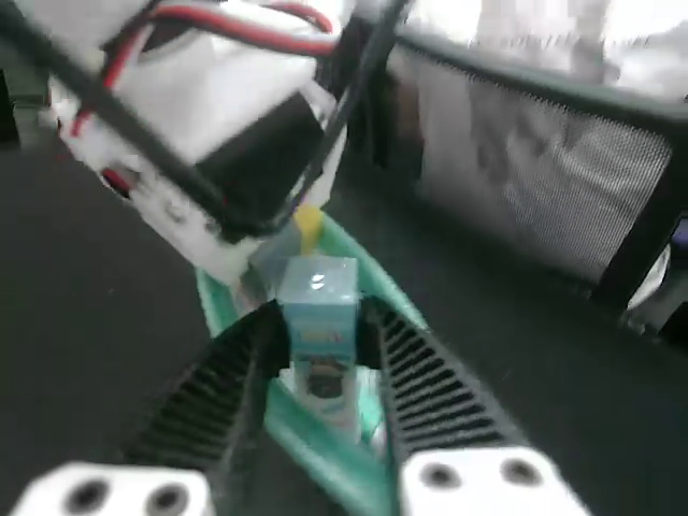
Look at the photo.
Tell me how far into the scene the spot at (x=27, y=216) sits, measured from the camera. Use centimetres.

43.1 centimetres.

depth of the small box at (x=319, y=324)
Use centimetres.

12.9 centimetres.

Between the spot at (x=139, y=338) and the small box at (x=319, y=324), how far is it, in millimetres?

253 millimetres.

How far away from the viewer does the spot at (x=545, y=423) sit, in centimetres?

33.7 centimetres.

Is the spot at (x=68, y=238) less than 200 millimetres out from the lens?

Nope.

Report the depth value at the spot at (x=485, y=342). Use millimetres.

392 millimetres.

